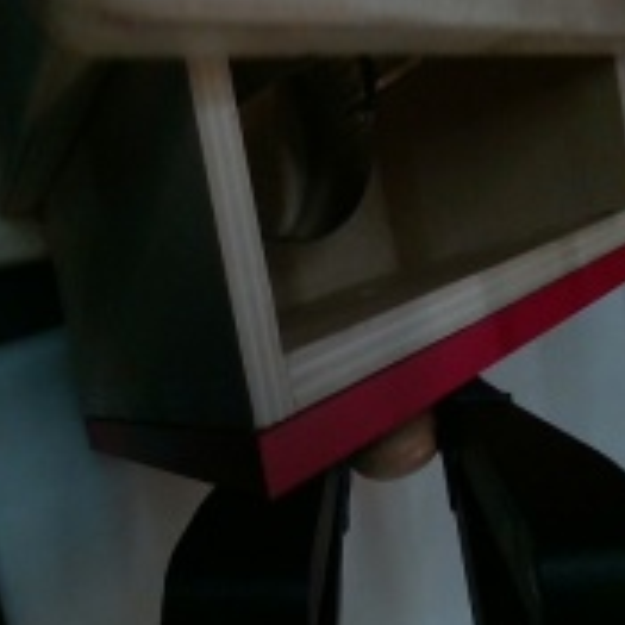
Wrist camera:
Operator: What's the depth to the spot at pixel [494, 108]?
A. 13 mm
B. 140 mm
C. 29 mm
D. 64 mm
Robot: B. 140 mm
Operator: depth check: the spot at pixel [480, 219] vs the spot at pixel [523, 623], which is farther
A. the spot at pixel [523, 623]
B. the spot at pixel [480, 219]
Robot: B. the spot at pixel [480, 219]
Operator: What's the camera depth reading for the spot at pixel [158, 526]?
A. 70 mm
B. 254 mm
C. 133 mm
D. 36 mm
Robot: C. 133 mm
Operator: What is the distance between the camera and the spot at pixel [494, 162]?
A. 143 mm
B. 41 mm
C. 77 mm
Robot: A. 143 mm
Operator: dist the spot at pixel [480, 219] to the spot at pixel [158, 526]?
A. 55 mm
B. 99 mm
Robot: B. 99 mm
